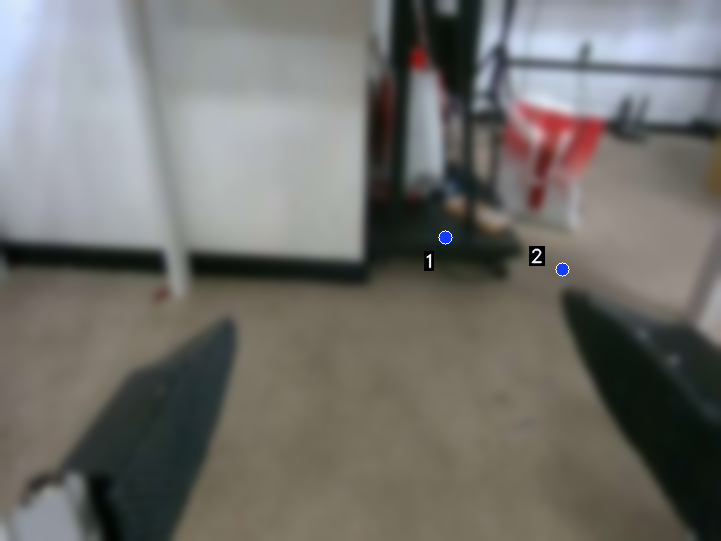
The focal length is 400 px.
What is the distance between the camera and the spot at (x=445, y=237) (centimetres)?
103.6 cm

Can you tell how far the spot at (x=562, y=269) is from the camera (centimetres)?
110.6 cm

